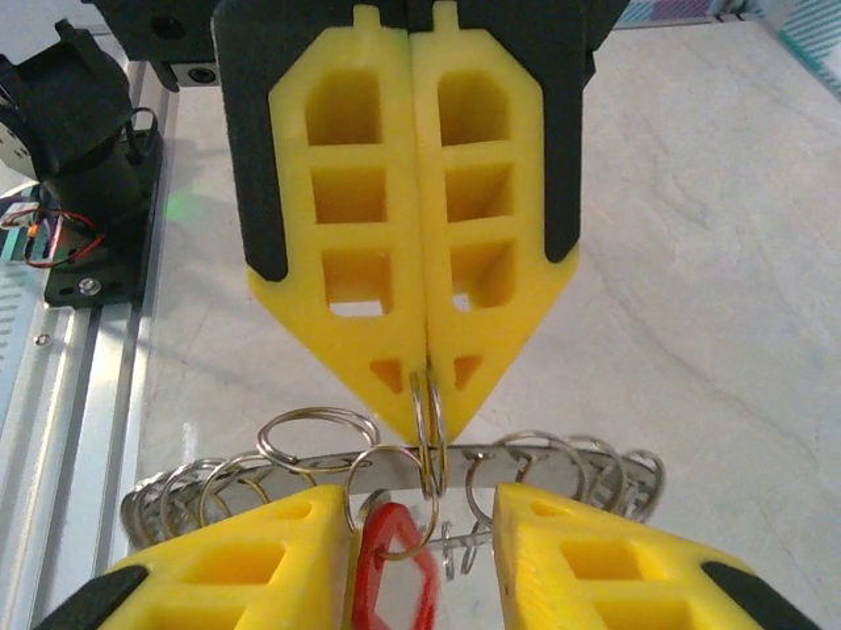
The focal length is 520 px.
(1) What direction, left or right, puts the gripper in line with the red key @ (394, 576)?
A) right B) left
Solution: B
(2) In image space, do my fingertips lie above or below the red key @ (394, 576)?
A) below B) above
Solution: B
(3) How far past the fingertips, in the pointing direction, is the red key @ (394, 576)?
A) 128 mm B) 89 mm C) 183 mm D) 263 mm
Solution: A
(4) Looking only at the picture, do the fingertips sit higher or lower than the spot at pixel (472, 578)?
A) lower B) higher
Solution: B
